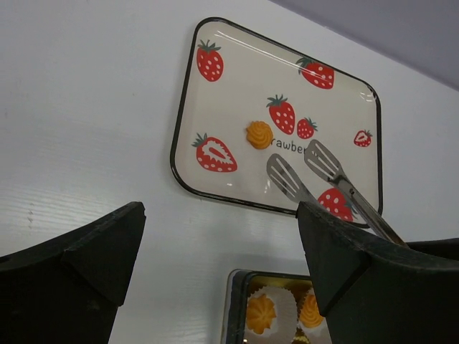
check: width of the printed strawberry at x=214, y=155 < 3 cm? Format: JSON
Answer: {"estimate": false}
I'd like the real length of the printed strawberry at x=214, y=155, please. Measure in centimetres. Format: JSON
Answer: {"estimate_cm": 6.6}
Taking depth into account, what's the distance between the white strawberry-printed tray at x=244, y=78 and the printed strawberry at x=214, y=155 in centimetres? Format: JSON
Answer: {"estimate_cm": 13.3}
